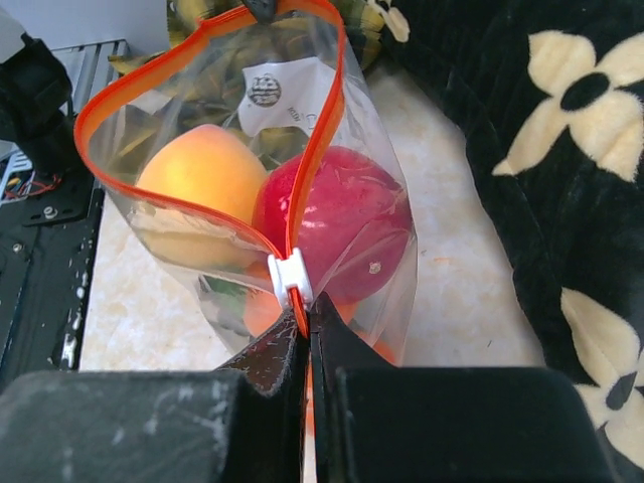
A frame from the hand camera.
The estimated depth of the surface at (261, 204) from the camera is 0.191 m.
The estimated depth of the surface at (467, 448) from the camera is 0.030 m.
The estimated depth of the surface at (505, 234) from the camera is 0.347 m.
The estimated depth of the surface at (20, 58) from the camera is 0.384 m.
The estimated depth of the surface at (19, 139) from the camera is 0.421 m.
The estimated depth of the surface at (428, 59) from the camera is 0.475 m.
